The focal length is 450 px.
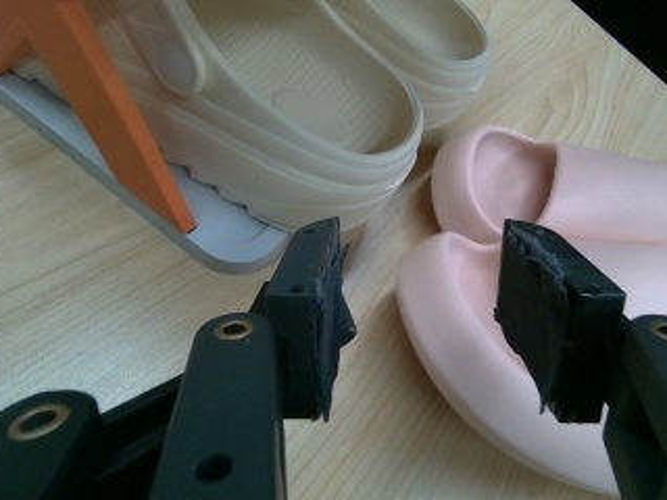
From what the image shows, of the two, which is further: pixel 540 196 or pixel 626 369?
pixel 540 196

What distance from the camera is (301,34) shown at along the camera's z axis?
21.5 centimetres

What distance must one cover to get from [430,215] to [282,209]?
10.1 cm

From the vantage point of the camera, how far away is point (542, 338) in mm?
84

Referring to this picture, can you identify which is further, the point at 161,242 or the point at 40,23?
the point at 161,242

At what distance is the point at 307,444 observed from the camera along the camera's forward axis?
184mm

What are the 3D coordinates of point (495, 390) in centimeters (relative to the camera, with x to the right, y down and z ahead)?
(6.2, 5.4, 16.7)

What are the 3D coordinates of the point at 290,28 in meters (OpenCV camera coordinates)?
(-0.020, -0.104, 0.214)

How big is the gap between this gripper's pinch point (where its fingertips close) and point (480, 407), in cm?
9.0

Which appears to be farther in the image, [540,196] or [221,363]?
[540,196]

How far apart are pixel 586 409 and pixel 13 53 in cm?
22.6

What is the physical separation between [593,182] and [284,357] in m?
0.205

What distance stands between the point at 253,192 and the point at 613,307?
0.514 ft

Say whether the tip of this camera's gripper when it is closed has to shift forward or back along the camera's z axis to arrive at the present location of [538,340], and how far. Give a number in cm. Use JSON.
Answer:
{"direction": "back", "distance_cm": 2.4}

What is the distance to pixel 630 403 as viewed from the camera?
0.067m

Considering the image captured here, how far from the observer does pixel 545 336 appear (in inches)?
3.28

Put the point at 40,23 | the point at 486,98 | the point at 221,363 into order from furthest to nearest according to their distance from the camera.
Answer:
the point at 486,98, the point at 40,23, the point at 221,363

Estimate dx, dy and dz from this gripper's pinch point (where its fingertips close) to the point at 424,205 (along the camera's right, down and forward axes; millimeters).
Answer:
(33, -29, 156)

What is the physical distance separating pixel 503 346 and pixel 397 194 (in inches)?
4.66

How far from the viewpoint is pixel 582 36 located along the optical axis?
450 mm

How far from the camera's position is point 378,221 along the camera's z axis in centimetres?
24.9

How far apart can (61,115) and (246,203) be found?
0.089 m

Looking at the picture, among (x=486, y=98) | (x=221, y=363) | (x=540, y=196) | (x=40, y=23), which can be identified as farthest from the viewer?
(x=486, y=98)

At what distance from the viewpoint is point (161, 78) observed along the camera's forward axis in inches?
7.00

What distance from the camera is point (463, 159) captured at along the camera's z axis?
238mm

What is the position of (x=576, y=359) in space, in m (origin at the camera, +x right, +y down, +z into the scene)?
(0.042, 0.019, 0.075)

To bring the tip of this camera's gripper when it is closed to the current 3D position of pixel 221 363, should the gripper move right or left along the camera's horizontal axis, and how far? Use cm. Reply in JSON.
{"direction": "left", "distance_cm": 3.7}
